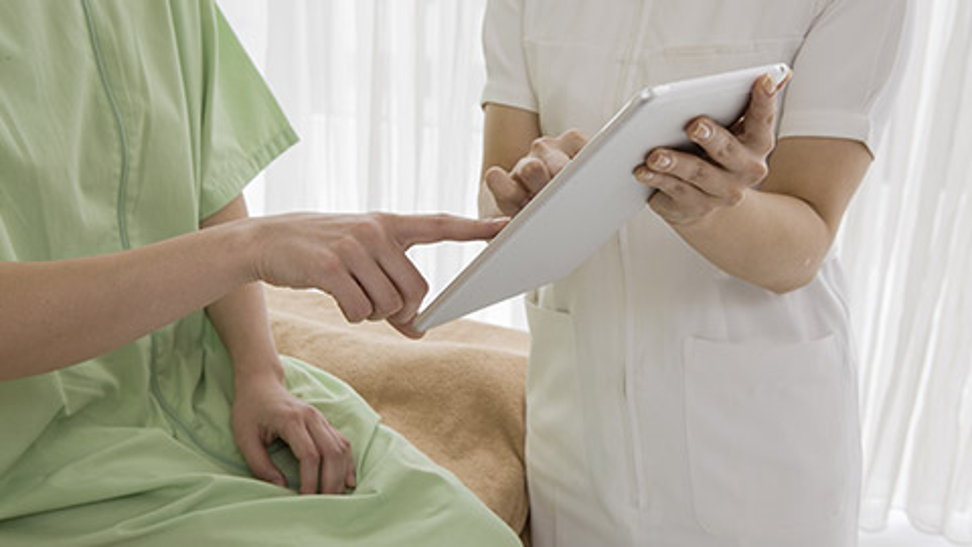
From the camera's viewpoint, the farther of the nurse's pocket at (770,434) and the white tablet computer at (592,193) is the nurse's pocket.
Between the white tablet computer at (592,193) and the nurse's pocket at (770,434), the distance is 33.1 centimeters.
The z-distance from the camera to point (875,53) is 99.8 centimeters.
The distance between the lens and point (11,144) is 89.5 centimeters.
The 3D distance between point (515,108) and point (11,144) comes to 44.0 centimeters.
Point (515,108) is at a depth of 115.5 centimeters.
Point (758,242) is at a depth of 96.5 centimeters.
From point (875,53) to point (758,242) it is 17.6 centimeters.
